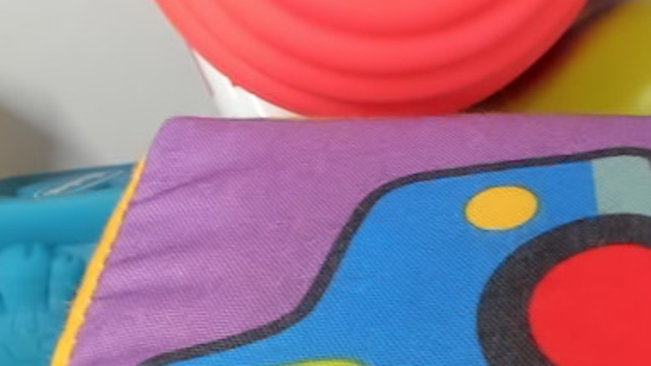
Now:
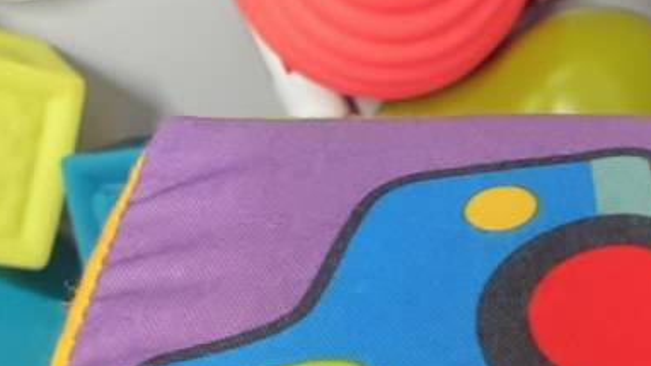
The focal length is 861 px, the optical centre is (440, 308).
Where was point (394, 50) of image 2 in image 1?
[394, 48]
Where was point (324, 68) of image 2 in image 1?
[278, 80]
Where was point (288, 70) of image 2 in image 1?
[235, 85]
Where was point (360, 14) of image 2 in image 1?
out of view
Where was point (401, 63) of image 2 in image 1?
[406, 71]
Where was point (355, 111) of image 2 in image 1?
hidden
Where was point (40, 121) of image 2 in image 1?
out of view
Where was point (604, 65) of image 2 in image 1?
out of view
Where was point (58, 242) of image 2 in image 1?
out of view
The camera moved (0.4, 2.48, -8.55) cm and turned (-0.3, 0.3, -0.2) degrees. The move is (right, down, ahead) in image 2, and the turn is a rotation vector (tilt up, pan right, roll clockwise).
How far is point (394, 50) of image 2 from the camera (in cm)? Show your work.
Match in image 1: (394, 48)
Lens distortion: small
Without the rotation = (394, 48) rotated by (0.3, -0.3, 0.2) degrees = (390, 43)
Disparity in y = 43 - 50 = -7 px, too small to triangulate
Depth: about 20.8 cm
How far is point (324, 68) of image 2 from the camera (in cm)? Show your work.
Match in image 1: (278, 80)
Lens distortion: small
Without the rotation = (278, 80) rotated by (0.3, -0.3, 0.2) degrees = (274, 74)
Disparity in x = 274 - 324 = -50 px
Pixels from centre = 274 - 440 = -166 px
Depth = (focal length * move right - pixels from centre * move ahead) / disparity = (861 * 0.4 - (-166) * (-8.55)) / (-50) = (344.4 - 1419.3) / (-50) = -1074.9 / (-50) = 21.5 cm
